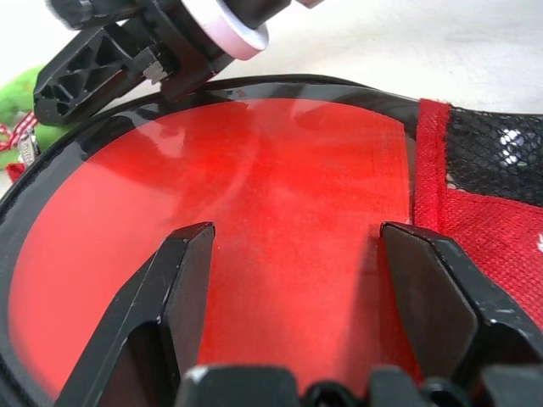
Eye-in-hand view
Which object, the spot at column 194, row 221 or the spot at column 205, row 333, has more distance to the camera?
the spot at column 194, row 221

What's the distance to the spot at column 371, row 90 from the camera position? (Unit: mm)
155 millimeters

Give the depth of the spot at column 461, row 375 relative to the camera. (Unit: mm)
64 millimeters

